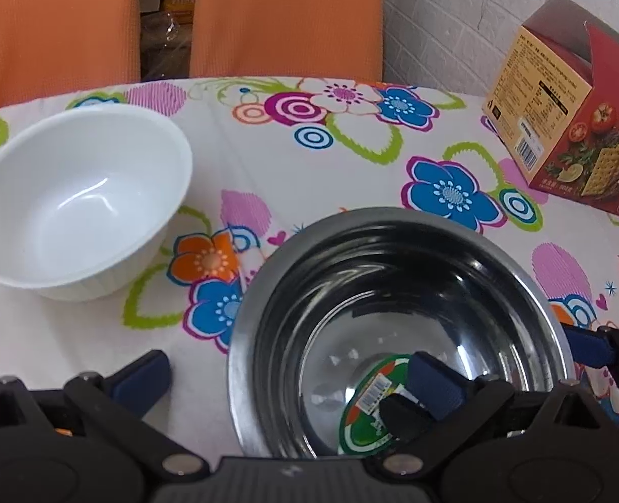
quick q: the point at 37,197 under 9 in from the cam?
yes

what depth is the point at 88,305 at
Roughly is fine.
approx. 6 in

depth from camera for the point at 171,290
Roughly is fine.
approx. 7 in

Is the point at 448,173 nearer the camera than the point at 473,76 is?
yes

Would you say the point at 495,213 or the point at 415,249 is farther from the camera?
the point at 495,213

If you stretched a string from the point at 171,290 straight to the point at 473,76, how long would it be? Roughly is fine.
approx. 27 in

